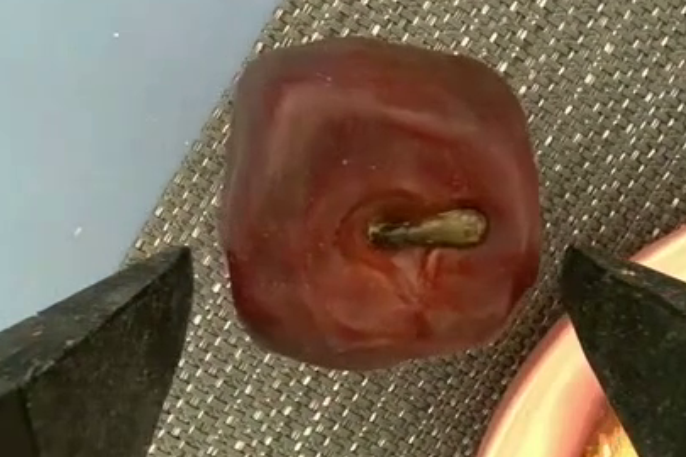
What would it take, sideways and vertically, for the arm to point at the dark red fruit at (378, 207)?
(A) left by 0.4 centimetres and up by 2.2 centimetres
(B) left by 0.4 centimetres and down by 2.2 centimetres
A
